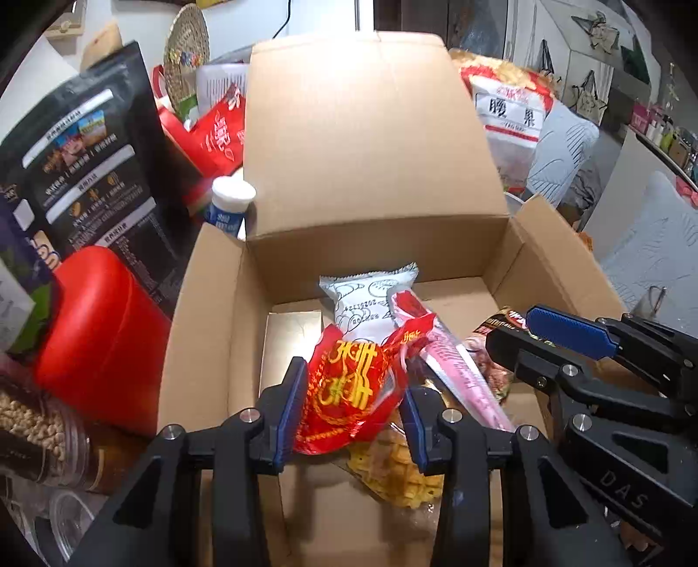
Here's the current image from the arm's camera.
In this image, which is closer: the white printed pillow packet located at (367, 305) or the open brown cardboard box located at (210, 349)? The open brown cardboard box
I want to know how far the gold rectangular carton located at (290, 345) is from the camera. 19 cm
Which is nearest the camera out of the point at (523, 378) and the point at (224, 244)? The point at (523, 378)
is the point at (282, 498) behind the point at (504, 212) depth-wise
Write 1 for yes and 0 for no. 0
Camera-to-point at (241, 317) range? 17 cm
Could you tell me how far apart the open brown cardboard box located at (210, 349) and the point at (523, 378) really are? 15 cm
